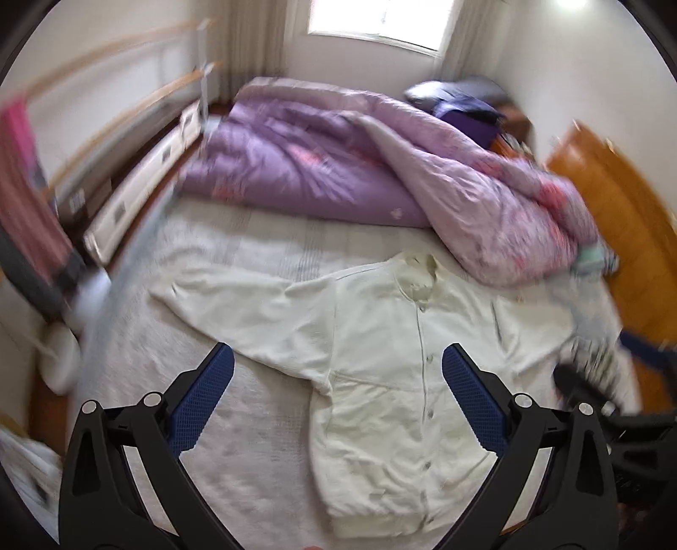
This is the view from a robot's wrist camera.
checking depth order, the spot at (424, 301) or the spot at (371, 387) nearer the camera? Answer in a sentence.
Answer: For the spot at (424, 301) versus the spot at (371, 387), closer to the camera is the spot at (371, 387).
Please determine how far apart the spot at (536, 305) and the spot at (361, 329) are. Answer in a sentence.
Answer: The distance from the spot at (536, 305) to the spot at (361, 329) is 0.66 metres.
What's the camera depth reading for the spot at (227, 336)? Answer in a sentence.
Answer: In this image, the depth of the spot at (227, 336) is roughly 0.51 metres.
